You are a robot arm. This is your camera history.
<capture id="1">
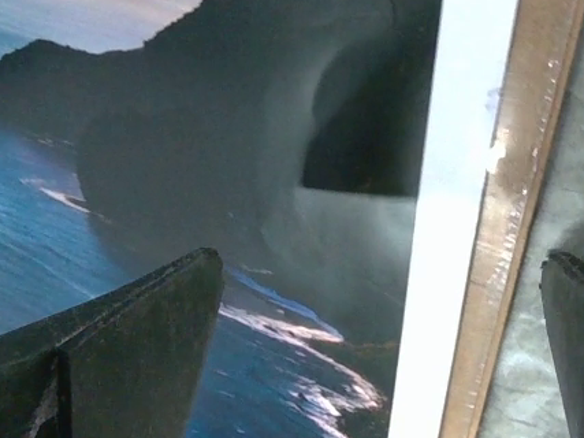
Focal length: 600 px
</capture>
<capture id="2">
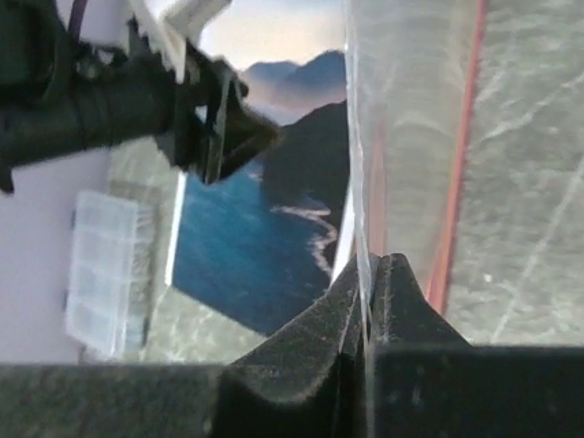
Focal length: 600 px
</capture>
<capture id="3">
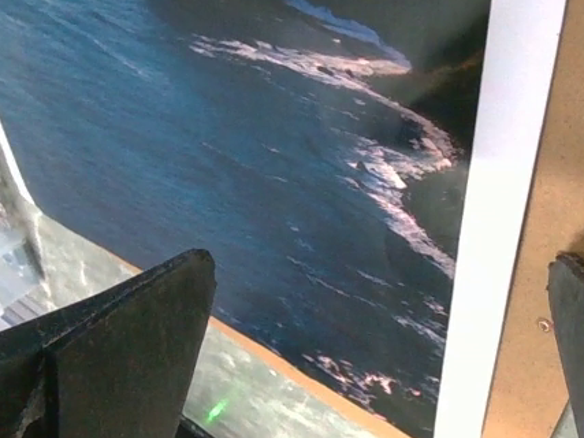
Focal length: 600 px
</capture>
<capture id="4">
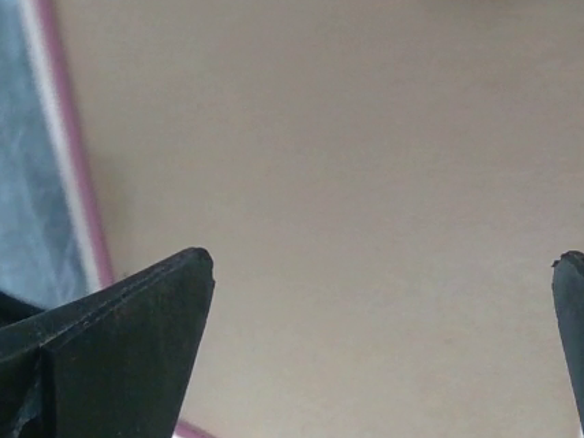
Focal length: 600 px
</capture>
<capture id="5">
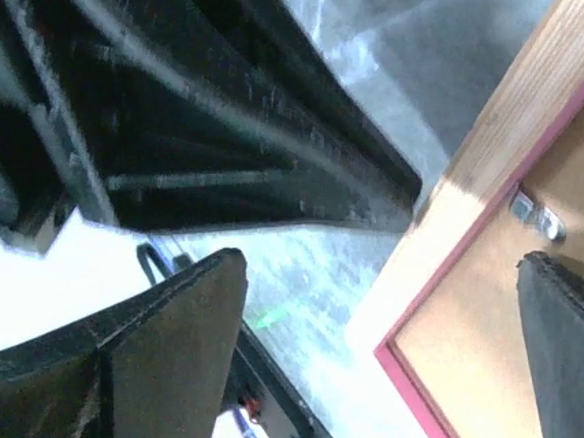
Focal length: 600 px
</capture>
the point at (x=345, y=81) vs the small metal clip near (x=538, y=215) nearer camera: The small metal clip near (x=538, y=215).
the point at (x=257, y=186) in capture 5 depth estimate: 16.1 cm.
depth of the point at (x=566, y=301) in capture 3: 12.4 cm.
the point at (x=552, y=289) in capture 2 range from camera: 43.4 cm.
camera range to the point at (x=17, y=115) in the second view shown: 38.0 cm.
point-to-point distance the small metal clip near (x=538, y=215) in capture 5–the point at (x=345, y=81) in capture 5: 9.9 cm.
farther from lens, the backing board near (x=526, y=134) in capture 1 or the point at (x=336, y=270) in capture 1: The point at (x=336, y=270) in capture 1.
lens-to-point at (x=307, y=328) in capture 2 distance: 9.4 cm.
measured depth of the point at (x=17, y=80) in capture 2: 36.7 cm.
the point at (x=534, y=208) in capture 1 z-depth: 13.6 cm.
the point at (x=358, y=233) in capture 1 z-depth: 16.6 cm.
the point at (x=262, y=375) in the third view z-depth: 30.7 cm.
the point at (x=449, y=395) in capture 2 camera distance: 3.2 cm.
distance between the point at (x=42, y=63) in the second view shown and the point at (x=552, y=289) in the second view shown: 37.8 cm.
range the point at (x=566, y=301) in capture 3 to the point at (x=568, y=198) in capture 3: 2.5 cm.
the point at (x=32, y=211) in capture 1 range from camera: 25.3 cm.
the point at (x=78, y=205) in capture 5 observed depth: 16.2 cm.
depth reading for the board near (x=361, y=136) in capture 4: 25.8 cm.
